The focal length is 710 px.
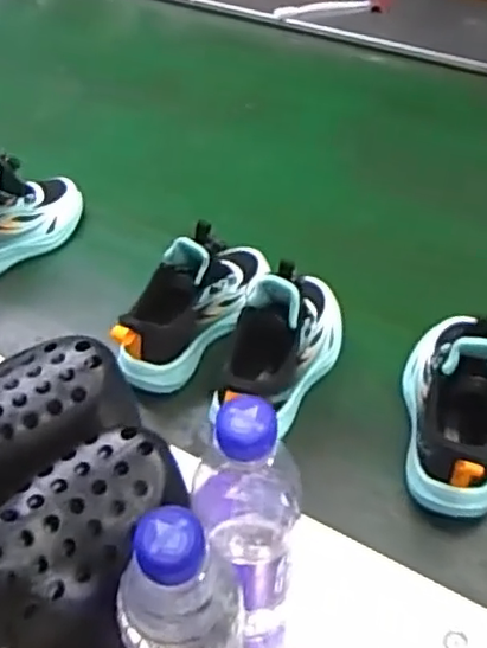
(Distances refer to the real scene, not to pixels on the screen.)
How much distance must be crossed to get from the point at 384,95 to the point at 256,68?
7.62 inches

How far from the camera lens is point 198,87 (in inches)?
39.64

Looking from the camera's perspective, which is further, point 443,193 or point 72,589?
point 443,193

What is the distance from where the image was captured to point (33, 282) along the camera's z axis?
782 millimetres

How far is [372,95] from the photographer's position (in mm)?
958

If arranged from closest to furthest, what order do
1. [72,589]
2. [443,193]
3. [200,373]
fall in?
[72,589], [200,373], [443,193]

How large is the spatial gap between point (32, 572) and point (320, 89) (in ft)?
2.51

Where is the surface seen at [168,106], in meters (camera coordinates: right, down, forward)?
(-0.109, -0.322, 1.000)

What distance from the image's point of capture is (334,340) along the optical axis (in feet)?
2.26

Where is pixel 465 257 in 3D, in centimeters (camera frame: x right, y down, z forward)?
(28.8, -9.1, 92.0)

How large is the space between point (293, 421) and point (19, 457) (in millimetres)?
268

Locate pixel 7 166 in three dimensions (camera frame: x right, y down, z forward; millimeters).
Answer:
(-250, -170, 728)

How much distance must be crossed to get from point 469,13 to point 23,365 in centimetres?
107.8

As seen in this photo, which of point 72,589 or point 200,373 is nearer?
point 72,589

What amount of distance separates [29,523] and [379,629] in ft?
0.87

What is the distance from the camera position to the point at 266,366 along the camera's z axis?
0.66 m

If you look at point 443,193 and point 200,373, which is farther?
point 443,193

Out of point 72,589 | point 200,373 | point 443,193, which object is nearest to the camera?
point 72,589

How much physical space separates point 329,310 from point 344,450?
13.3 centimetres

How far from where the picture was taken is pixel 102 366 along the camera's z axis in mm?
485

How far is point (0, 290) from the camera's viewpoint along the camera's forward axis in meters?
0.77

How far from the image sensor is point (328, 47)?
1.02 m

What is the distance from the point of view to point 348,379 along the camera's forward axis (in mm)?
705
